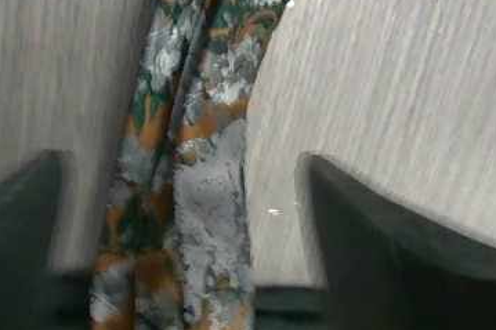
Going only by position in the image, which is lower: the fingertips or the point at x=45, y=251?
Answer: the point at x=45, y=251
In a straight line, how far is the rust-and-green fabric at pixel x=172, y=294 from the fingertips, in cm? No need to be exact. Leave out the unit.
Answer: 5
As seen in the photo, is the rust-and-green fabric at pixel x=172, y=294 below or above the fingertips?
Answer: below
